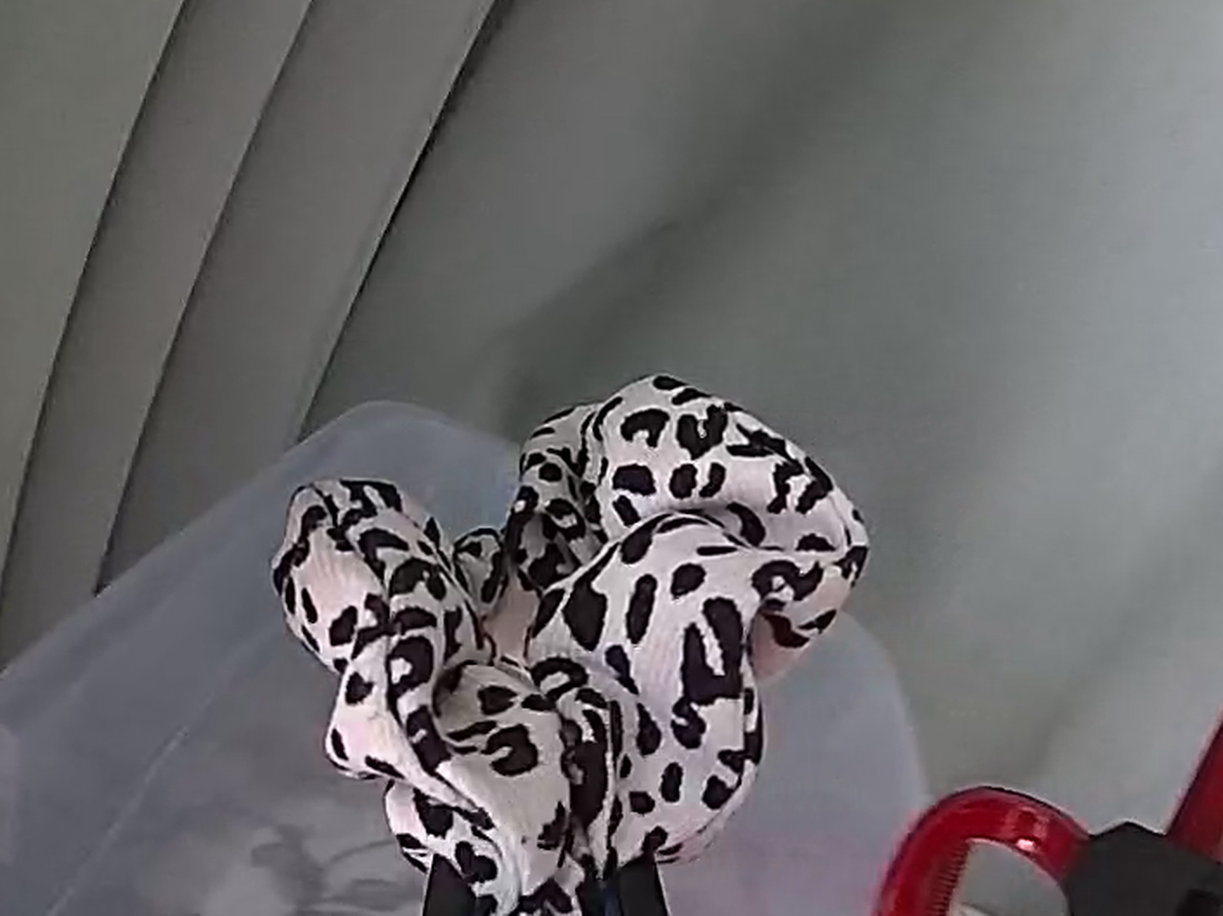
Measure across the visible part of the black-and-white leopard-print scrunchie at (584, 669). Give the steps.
Actual size ≈ 6.4 cm
Edges: (288, 505), (747, 792)
Apparent size = sqrt((747 - 288)^2 + (792 - 505)^2) = 541 px
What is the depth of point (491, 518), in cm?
36.2
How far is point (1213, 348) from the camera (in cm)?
37.2
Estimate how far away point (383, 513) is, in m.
0.129
